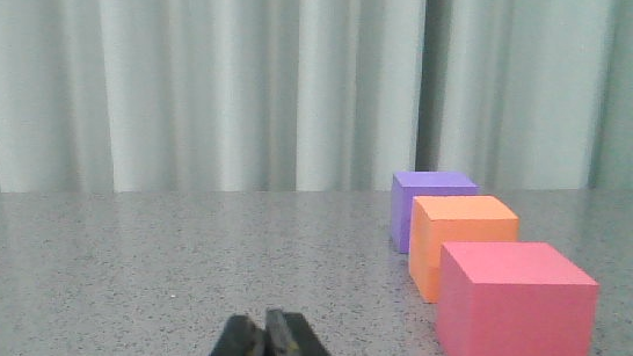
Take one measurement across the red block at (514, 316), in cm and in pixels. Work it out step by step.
Actual size ~ 8.1 cm
Edge pixels: (437, 316), (594, 316)
Apparent size = 594 - 437 = 157 px
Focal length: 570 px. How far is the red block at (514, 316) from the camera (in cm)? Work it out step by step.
Depth = focal length * actual size / apparent size = 570 * 8.1 / 157 = 29.4 cm
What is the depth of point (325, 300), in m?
0.40
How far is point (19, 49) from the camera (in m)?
0.67
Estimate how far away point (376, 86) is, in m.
0.68
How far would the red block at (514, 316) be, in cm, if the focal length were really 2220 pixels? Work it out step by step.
Depth = focal length * actual size / apparent size = 2220 * 8.1 / 157 = 114.5 cm
